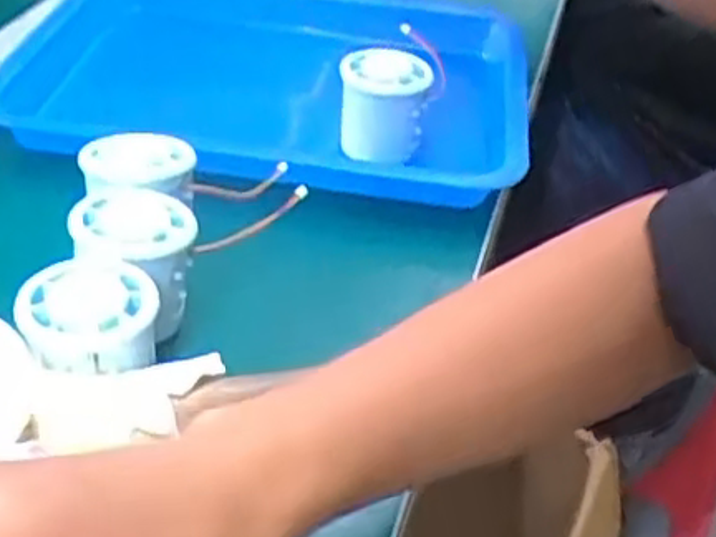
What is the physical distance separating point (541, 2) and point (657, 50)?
0.14 metres

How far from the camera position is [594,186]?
1130 mm

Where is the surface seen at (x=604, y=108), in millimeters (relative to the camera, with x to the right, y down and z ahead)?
(270, -175, 1082)

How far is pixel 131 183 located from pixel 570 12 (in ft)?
1.99

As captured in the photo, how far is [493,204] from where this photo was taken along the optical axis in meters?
0.61

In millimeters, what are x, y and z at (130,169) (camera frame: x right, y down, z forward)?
(-111, -48, 495)

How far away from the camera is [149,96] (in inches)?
33.93

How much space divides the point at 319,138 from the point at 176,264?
1.641ft

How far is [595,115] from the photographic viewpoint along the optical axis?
107.4 centimetres

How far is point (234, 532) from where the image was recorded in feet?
0.92

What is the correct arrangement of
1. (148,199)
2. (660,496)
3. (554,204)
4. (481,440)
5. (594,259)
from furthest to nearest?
(660,496) > (554,204) > (148,199) > (594,259) > (481,440)

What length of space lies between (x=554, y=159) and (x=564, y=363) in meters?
0.69

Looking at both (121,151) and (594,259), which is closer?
(594,259)

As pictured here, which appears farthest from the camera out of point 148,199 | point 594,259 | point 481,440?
point 148,199

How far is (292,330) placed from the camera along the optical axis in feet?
1.94

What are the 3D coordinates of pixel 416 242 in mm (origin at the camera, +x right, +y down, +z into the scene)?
(35, -15, 598)

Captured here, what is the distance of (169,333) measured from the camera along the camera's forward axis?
479 millimetres

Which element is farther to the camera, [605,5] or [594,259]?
[605,5]

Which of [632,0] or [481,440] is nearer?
[481,440]

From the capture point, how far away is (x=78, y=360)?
1.333ft

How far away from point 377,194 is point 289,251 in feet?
0.20

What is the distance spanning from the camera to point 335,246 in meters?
0.58

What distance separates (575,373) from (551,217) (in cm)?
72.2
